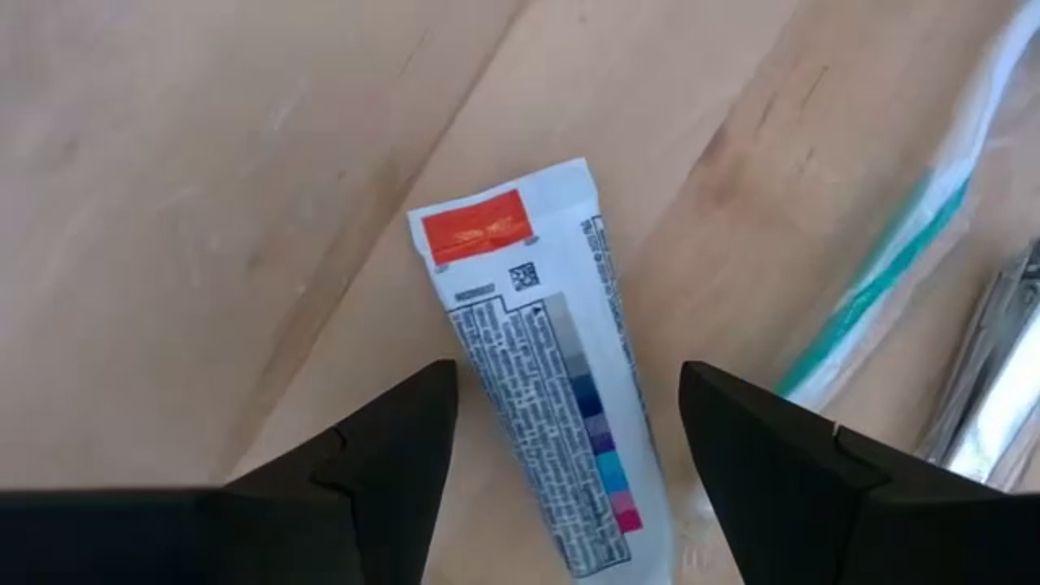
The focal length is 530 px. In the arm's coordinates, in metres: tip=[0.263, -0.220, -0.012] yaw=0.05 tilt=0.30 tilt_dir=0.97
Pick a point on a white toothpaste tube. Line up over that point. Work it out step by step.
White toothpaste tube: pixel (537, 366)
Spot straight below the gripper: (573, 388)
Error right in the image ≈ -0.011 m
Error up in the image ≈ 0.010 m
Image right, in the arm's axes = (cos(yaw), sin(yaw)) = (cos(0.05), sin(0.05)) = (0.999, 0.050)
Image up, in the arm's axes = (-sin(yaw), cos(yaw)) = (-0.050, 0.999)
Move = error right * image right + error up * image up = -0.011 * (0.999, 0.050) + 0.010 * (-0.050, 0.999) = (-0.011, 0.009) m
Goal = tip + move = (0.263, -0.220) + (-0.011, 0.009) = (0.252, -0.211) m
Length of the move = sqrt((-0.011)^2 + 0.009^2) = 0.014 m
Lined up already (within 0.02 m)? 0.014 < 0.02, so yes
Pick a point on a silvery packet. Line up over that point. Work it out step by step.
Silvery packet: pixel (993, 351)
Spot straight below the gripper: (573, 388)
Error right in the image ≈ 0.092 m
Error up in the image ≈ 0.007 m
Image right, in the arm's axes = (cos(yaw), sin(yaw)) = (cos(0.05), sin(0.05)) = (0.999, 0.050)
Image up, in the arm's axes = (-sin(yaw), cos(yaw)) = (-0.050, 0.999)
Move = error right * image right + error up * image up = 0.092 * (0.999, 0.050) + 0.007 * (-0.050, 0.999) = (0.092, 0.012) m
Goal = tip + move = (0.263, -0.220) + (0.092, 0.012) = (0.355, -0.208) m
Length of the move = sqrt(0.092^2 + 0.012^2) = 0.093 m
Lined up already (within 0.02 m)? 0.093 >= 0.02, so no
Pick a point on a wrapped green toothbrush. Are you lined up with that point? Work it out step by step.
Wrapped green toothbrush: pixel (886, 267)
Spot straight below the gripper: (573, 388)
Error right in the image ≈ 0.063 m
Error up in the image ≈ 0.026 m
Image right, in the arm's axes = (cos(yaw), sin(yaw)) = (cos(0.05), sin(0.05)) = (0.999, 0.050)
Image up, in the arm's axes = (-sin(yaw), cos(yaw)) = (-0.050, 0.999)
Move = error right * image right + error up * image up = 0.063 * (0.999, 0.050) + 0.026 * (-0.050, 0.999) = (0.062, 0.029) m
Goal = tip + move = (0.263, -0.220) + (0.062, 0.029) = (0.325, -0.191) m
Length of the move = sqrt(0.062^2 + 0.029^2) = 0.068 m
Lined up (within 0.02 m)? 0.068 >= 0.02, so no
